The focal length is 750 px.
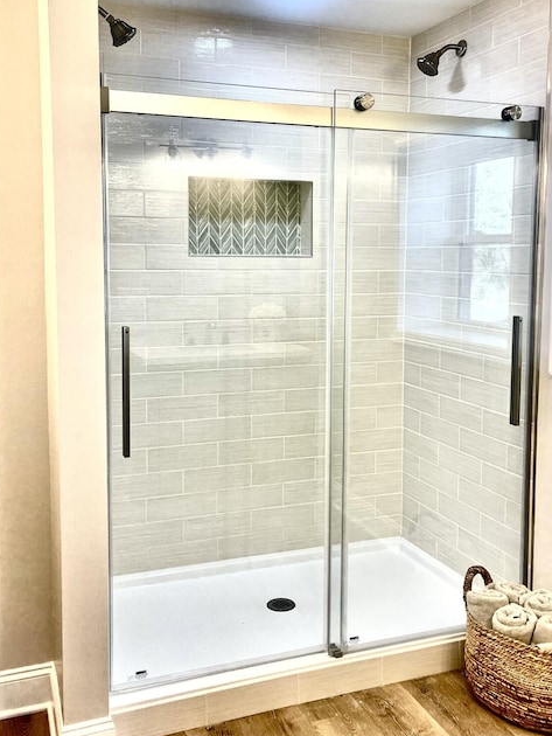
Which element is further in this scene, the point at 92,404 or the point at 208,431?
the point at 208,431

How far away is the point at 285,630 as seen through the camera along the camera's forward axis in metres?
2.66

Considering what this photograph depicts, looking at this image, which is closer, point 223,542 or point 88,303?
point 88,303

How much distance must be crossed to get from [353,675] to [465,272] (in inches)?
56.9

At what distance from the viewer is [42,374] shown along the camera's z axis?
2463 millimetres

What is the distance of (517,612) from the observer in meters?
2.47

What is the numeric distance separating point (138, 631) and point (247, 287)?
1194mm

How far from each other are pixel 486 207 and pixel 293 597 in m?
1.55

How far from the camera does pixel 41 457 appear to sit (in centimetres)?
249

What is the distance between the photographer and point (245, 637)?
2615 millimetres

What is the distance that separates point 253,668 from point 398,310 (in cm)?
130

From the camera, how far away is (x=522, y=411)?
9.00 ft

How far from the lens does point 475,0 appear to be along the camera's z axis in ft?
9.31

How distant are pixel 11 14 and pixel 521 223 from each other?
1.84m

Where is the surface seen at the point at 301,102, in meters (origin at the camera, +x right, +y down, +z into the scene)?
(0.11, -1.11, 3.10)

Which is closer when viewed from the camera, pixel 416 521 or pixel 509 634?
pixel 509 634

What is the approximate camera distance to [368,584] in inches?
109

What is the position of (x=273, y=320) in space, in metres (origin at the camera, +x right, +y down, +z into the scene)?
(-0.01, -0.16, 2.58)

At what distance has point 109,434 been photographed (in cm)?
235

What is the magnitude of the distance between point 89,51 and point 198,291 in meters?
0.81

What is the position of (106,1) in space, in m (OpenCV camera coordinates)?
(-0.65, -1.40, 2.80)
